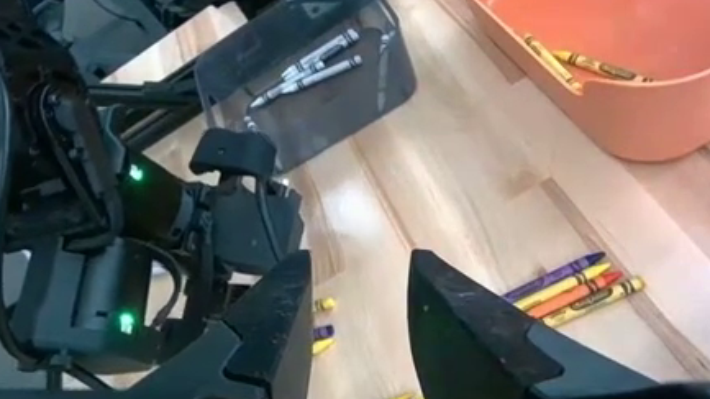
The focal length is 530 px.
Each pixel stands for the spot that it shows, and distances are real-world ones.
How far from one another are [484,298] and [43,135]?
242mm

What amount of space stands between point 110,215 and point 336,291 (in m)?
0.222

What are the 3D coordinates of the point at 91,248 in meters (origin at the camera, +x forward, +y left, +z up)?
(0.269, 0.138, -0.026)

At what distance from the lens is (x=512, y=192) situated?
16.80 inches

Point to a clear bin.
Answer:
(307, 63)

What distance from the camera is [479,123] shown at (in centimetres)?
46.8

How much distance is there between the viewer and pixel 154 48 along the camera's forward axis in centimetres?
73.7

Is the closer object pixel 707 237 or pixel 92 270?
pixel 92 270

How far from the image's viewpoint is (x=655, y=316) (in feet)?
1.147

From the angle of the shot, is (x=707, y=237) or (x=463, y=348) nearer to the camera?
(x=463, y=348)

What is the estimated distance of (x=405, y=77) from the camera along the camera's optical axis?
507 millimetres

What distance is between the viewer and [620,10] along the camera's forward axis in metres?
0.459

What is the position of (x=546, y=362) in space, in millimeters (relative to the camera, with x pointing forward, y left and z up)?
(66, -23, -20)

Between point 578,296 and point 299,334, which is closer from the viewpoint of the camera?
point 299,334

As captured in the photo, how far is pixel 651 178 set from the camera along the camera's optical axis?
15.37 inches

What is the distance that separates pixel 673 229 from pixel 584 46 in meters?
0.174

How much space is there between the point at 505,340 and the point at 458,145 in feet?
1.331

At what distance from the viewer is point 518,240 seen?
1.334 ft
